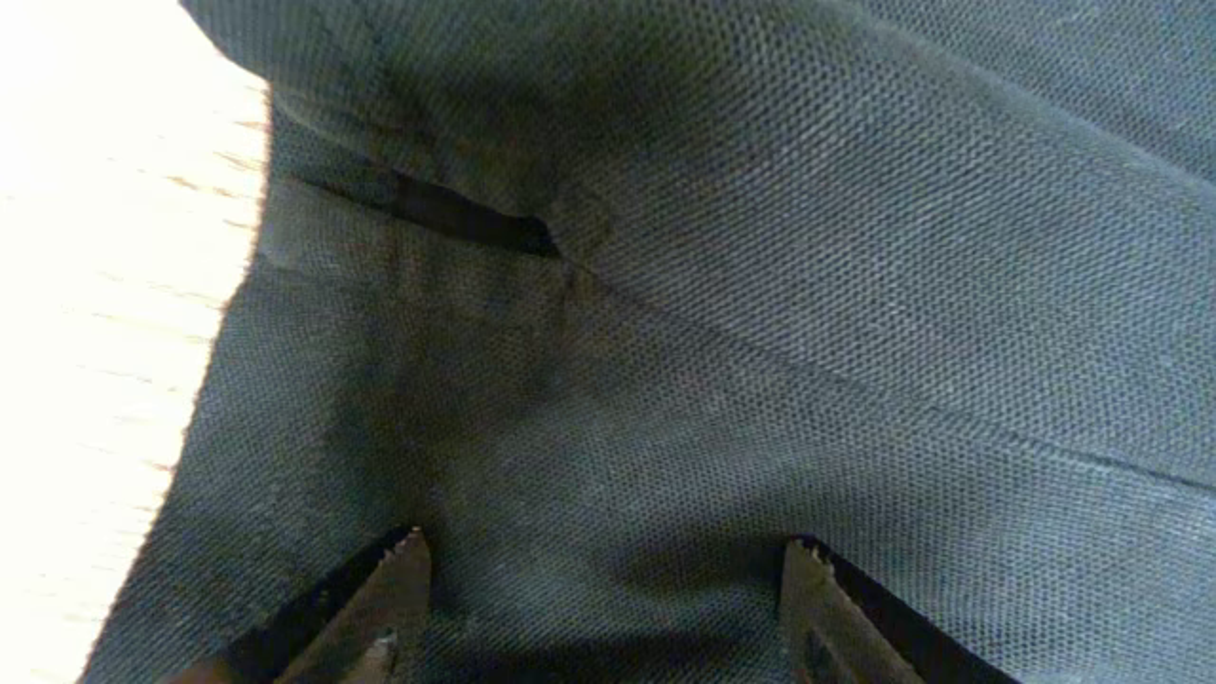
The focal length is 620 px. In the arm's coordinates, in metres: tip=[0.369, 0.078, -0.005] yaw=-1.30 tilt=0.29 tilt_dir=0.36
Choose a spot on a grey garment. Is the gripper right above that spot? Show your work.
Grey garment: at (855, 342)
Spot straight below the gripper: (604, 558)
Offset right in the picture ≈ 0.036 m
Offset up in the picture ≈ 0.035 m
Picture right, in the arm's axes = (cos(yaw), sin(yaw)) = (cos(-1.30), sin(-1.30)) = (0.267, -0.964)
Picture up, in the arm's axes = (-sin(yaw), cos(yaw)) = (0.964, 0.267)
Move = offset right × picture right + offset up × picture up = 0.036 × (0.267, -0.964) + 0.035 × (0.964, 0.267) = (0.043, -0.025) m
Target = tip + move = (0.369, 0.078) + (0.043, -0.025) = (0.412, 0.053) m
Length of the move = √(0.043² + (-0.025)²) = 0.050 m
Lined up (within 0.02 m)? 0.050 ≥ 0.02, so no
